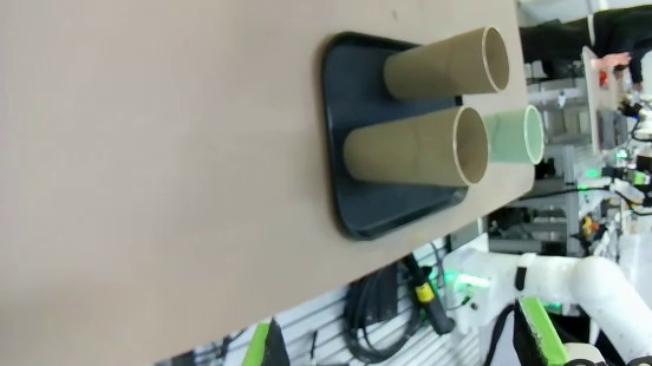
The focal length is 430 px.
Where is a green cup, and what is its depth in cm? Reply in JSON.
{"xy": [515, 131], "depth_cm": 59.0}
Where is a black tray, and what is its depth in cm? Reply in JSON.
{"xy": [371, 209], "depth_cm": 55.6}
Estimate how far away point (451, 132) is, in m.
0.421
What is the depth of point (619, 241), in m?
2.253
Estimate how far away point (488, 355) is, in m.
1.074
